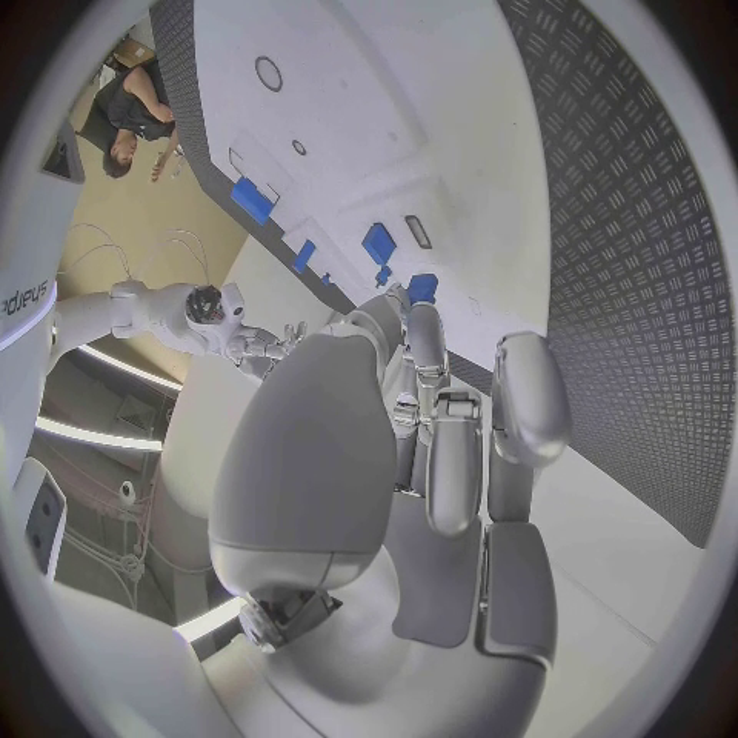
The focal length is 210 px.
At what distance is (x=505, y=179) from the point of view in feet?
0.207

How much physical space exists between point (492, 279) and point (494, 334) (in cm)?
6.7

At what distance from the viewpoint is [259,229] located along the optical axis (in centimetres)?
43.6

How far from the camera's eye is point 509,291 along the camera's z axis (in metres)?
0.117

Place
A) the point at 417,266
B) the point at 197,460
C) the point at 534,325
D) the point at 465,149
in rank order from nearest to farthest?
the point at 465,149 < the point at 534,325 < the point at 417,266 < the point at 197,460

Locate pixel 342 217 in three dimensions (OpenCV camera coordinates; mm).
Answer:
(-28, -111, 169)

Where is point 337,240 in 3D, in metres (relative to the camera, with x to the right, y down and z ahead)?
(-0.040, -0.117, 0.217)

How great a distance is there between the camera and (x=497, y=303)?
0.136 meters

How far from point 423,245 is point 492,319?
79 millimetres

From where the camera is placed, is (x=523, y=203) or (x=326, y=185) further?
(x=326, y=185)

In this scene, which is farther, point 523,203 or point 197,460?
point 197,460

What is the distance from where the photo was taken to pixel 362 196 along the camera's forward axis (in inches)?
5.04

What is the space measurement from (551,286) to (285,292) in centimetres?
143.0

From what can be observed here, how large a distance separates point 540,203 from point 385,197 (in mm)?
91

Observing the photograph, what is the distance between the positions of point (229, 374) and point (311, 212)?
52.44 inches

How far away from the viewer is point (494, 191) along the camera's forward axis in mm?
71

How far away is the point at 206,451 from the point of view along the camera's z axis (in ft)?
3.746

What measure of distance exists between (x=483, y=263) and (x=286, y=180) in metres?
0.185

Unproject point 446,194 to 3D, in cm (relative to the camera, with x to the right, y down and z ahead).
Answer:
(3.9, -7.3, 9.0)

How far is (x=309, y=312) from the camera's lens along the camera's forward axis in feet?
4.571

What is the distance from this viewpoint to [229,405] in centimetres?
120.8

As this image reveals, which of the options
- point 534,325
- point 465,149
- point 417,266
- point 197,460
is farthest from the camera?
point 197,460

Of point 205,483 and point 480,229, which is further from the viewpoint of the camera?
point 205,483
